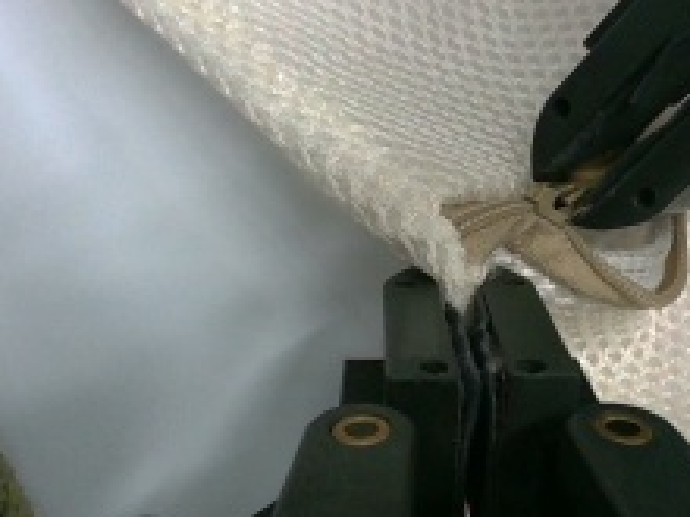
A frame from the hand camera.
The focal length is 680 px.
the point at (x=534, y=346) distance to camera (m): 0.078
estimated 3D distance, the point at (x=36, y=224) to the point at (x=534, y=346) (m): 0.100
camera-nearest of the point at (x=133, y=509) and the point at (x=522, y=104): point at (x=133, y=509)
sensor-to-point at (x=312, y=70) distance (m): 0.133
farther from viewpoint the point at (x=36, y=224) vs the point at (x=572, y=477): point at (x=36, y=224)
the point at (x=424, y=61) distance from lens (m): 0.148
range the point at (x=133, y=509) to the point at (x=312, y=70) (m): 0.085
